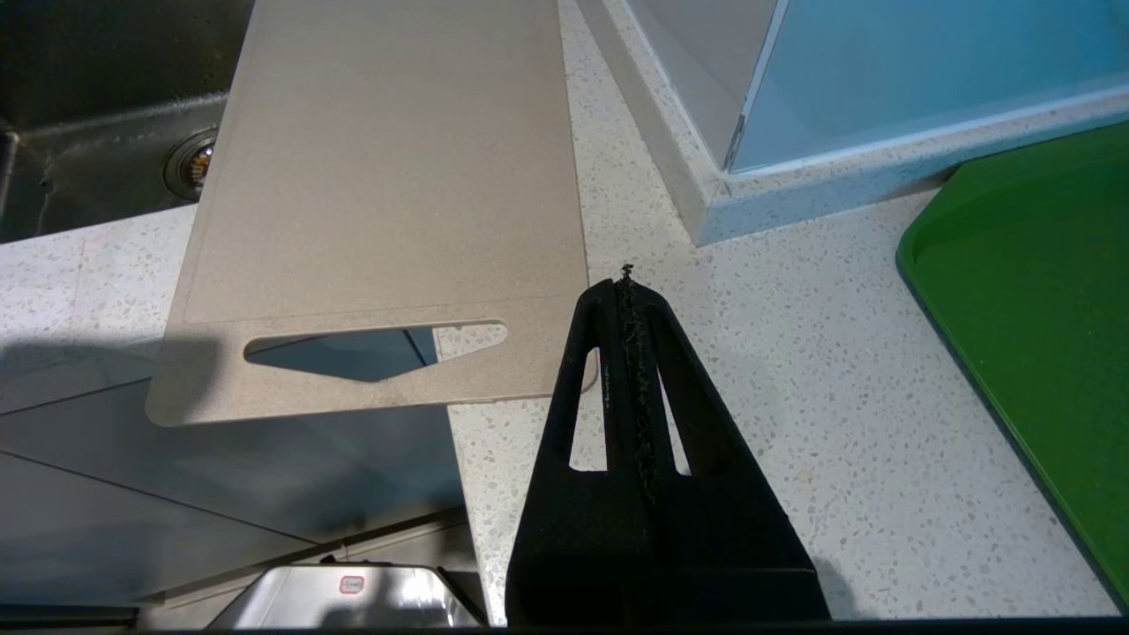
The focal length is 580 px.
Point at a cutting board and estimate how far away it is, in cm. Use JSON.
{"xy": [390, 212], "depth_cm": 38.4}
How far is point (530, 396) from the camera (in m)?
0.317
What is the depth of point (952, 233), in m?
0.354
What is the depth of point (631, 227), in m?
0.375
